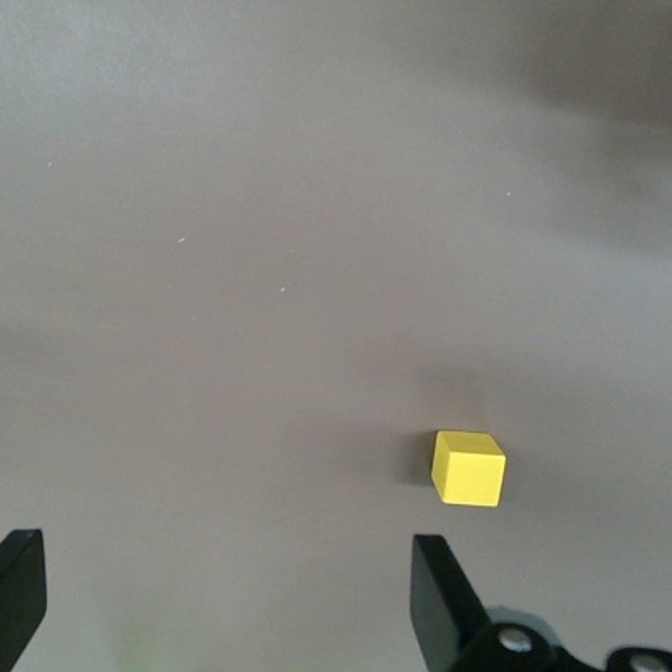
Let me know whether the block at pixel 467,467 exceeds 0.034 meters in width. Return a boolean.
true
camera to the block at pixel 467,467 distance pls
The block at pixel 467,467 sits about 54.7 centimeters away.
